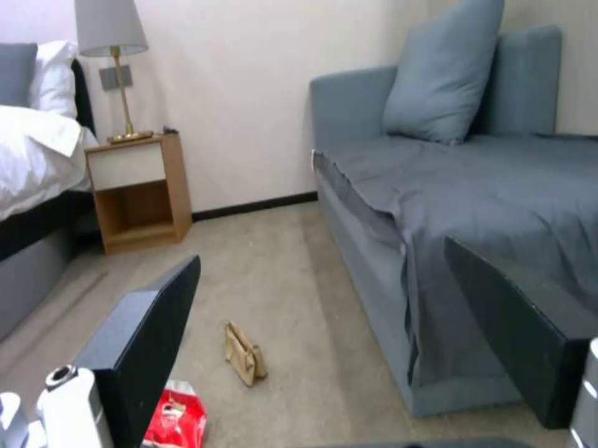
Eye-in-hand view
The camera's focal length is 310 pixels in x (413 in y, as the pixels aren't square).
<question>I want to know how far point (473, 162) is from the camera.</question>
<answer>Roughly 0.83m</answer>
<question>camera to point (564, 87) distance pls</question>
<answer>Roughly 1.04m</answer>
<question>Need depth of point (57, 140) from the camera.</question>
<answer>Roughly 1.28m</answer>
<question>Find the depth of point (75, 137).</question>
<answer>Roughly 1.31m</answer>
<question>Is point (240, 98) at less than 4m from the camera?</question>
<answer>Yes</answer>
